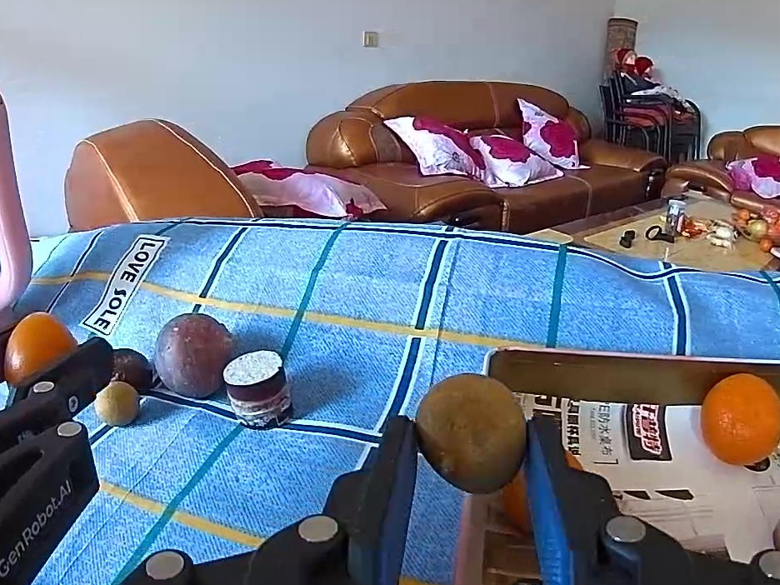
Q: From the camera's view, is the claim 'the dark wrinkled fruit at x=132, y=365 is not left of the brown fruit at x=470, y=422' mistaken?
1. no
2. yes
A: 2
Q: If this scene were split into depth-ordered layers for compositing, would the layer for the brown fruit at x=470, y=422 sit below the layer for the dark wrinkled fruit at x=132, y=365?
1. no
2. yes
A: 1
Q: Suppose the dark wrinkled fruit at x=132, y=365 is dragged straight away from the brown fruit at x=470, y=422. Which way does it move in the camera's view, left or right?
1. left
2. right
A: 1
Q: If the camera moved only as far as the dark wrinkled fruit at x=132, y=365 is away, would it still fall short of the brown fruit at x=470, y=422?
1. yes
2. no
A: 2
